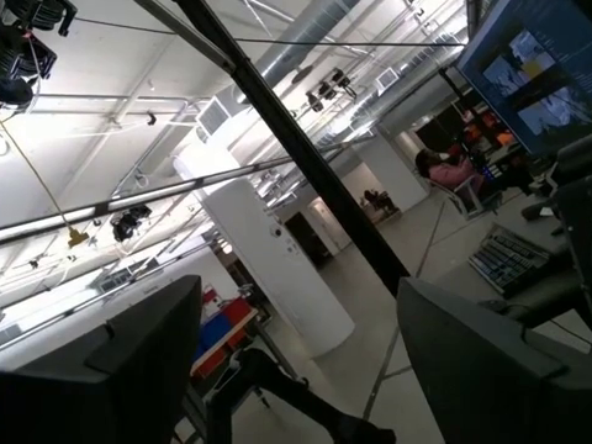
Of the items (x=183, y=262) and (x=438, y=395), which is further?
(x=183, y=262)

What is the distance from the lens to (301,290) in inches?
182.32

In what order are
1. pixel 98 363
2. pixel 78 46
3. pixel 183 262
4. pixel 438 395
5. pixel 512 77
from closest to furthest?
pixel 98 363 → pixel 438 395 → pixel 512 77 → pixel 78 46 → pixel 183 262

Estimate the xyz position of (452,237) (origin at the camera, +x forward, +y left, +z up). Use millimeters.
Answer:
(4731, -1769, -176)

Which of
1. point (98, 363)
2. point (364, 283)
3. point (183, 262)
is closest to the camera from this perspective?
point (98, 363)

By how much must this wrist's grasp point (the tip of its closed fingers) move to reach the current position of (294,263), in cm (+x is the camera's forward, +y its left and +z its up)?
(454.0, 3.4, -45.8)

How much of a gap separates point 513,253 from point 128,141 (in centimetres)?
341.8

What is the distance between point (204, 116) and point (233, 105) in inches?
14.42

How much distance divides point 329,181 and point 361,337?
4096mm

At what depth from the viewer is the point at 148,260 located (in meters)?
5.09

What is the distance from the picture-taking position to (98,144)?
11.171 ft

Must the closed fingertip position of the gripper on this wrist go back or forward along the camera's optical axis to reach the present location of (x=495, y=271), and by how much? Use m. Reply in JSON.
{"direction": "forward", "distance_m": 1.096}

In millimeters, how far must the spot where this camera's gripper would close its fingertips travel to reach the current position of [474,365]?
46

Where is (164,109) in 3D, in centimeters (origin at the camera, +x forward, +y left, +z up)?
(368.0, 124.1, 106.4)

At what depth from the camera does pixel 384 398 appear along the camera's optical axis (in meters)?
3.06

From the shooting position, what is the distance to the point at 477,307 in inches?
3.46

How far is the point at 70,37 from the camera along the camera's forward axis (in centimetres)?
234.6

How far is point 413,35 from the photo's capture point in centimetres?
546.3

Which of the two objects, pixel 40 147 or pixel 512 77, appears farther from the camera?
pixel 40 147

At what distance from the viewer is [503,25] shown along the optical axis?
990 mm

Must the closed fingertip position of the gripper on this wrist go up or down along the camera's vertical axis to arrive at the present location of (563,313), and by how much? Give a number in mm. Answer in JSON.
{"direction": "down", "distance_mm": 192}

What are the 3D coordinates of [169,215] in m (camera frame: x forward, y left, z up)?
(5.117, 1.658, 0.089)

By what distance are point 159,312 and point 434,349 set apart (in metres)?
0.06

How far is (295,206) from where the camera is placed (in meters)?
5.45

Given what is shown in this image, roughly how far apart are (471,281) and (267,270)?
11.248ft

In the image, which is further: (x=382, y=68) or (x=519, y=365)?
(x=382, y=68)

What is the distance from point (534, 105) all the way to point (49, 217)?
2669mm
